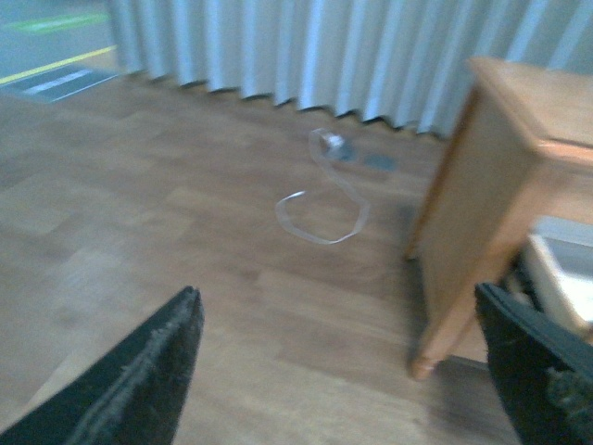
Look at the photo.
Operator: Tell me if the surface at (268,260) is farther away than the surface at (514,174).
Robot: yep
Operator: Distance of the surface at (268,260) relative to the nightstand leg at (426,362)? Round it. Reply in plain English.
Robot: Measured point to point, the nightstand leg at (426,362) and the surface at (268,260) are 18 inches apart.
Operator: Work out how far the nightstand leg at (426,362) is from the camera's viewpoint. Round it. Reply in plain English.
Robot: The distance from the camera to the nightstand leg at (426,362) is 26 inches.
